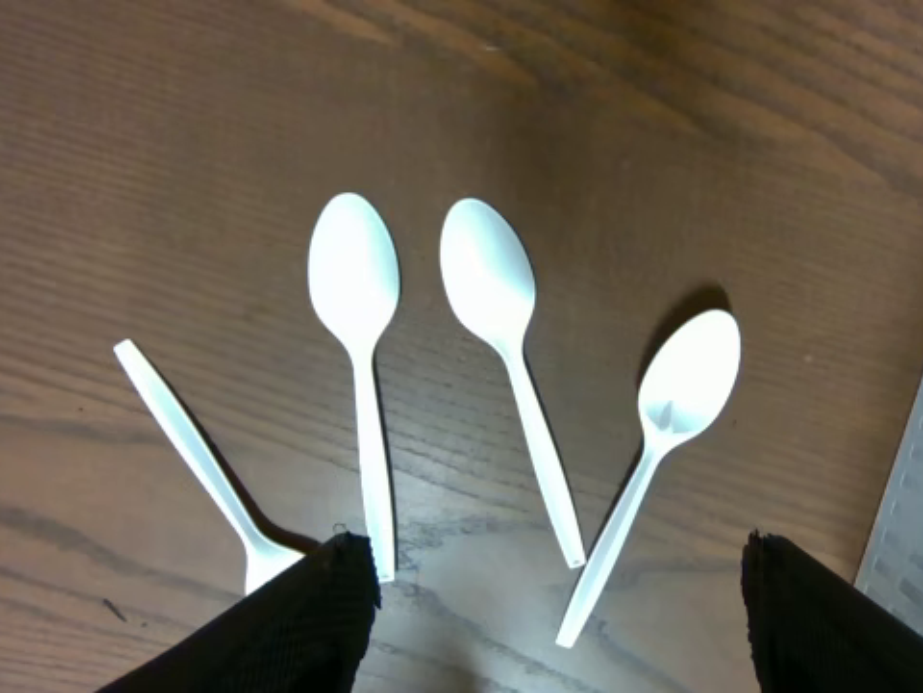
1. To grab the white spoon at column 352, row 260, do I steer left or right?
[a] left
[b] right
a
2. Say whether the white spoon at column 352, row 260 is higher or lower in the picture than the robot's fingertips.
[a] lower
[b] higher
b
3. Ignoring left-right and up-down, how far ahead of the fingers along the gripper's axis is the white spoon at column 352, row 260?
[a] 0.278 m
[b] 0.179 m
b
